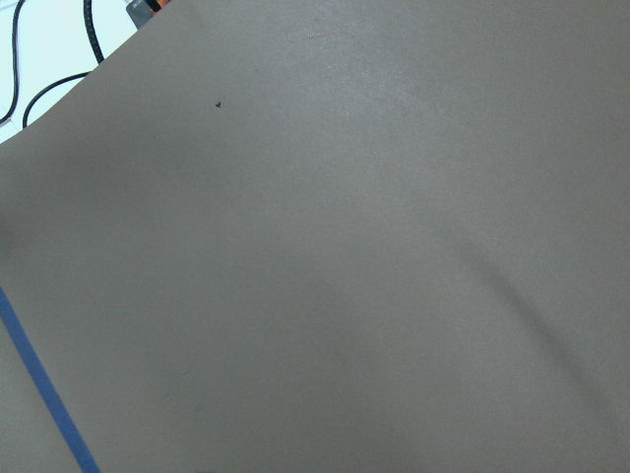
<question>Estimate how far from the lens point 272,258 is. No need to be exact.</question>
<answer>257 millimeters</answer>
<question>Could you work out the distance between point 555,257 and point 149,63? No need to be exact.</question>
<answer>266 millimeters</answer>
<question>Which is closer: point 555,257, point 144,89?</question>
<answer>point 555,257</answer>
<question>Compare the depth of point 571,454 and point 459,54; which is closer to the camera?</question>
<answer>point 571,454</answer>
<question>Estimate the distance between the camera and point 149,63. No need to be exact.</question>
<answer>293 millimeters</answer>
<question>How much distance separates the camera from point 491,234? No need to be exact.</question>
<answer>235 millimeters</answer>
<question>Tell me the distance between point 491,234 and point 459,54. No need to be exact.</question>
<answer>101 millimeters</answer>
